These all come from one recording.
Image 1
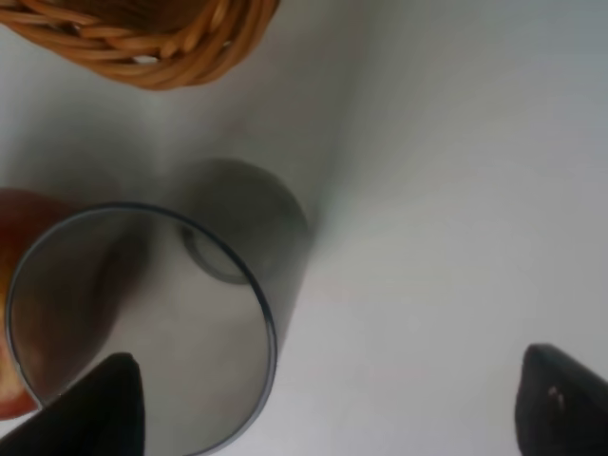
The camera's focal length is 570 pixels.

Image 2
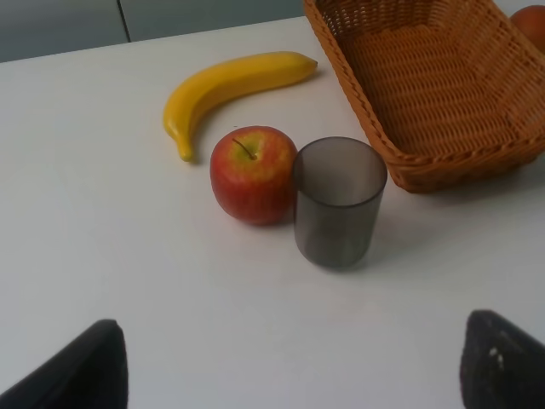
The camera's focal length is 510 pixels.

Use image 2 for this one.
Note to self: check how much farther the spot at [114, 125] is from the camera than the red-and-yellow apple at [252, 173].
123 millimeters
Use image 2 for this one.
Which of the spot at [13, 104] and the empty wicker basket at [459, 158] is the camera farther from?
The spot at [13, 104]
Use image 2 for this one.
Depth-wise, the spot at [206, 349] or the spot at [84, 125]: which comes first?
The spot at [206, 349]
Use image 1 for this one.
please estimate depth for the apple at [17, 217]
187 millimeters
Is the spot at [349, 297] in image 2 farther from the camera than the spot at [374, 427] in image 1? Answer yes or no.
Yes
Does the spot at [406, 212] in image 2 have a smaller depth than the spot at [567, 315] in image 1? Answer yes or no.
No
